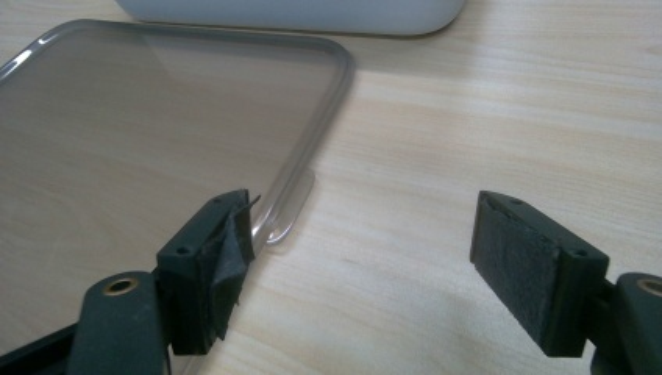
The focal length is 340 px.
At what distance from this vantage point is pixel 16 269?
18.6 cm

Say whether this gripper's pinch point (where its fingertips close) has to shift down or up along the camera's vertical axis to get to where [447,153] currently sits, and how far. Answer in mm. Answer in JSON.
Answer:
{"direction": "up", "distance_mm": 23}

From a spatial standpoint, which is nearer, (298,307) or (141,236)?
(298,307)

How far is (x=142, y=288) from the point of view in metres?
0.062

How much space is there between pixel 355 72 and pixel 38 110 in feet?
0.819

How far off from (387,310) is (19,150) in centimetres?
27.7

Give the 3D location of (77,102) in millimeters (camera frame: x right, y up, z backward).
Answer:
(-194, 65, -258)

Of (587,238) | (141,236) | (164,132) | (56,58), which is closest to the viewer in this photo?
(587,238)

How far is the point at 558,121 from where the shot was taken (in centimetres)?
16.7

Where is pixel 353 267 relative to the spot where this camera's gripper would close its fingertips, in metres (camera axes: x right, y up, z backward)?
(0.001, -0.029, -0.037)

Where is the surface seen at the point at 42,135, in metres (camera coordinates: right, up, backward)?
(-0.210, 0.038, -0.246)

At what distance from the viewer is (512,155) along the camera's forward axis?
0.532ft

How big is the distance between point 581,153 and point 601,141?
12 millimetres

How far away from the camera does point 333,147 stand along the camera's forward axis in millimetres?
186

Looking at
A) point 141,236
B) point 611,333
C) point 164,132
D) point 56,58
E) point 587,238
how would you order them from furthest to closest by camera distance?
point 56,58 → point 164,132 → point 141,236 → point 587,238 → point 611,333

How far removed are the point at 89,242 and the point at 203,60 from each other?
0.148 m

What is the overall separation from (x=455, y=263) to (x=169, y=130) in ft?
0.618

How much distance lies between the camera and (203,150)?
204 millimetres

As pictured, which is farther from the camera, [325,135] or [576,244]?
[325,135]

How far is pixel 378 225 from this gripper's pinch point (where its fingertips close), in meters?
0.048

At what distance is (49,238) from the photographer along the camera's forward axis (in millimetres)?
193

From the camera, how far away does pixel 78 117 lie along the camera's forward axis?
248 mm

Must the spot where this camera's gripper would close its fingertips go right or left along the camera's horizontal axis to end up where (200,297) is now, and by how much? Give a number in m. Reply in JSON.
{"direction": "left", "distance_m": 0.035}

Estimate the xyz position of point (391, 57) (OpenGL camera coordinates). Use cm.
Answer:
(3.8, 8.2, -21.4)

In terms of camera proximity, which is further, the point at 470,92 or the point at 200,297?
the point at 470,92

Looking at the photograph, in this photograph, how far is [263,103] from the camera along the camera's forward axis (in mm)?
216

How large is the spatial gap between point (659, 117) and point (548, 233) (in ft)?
0.469
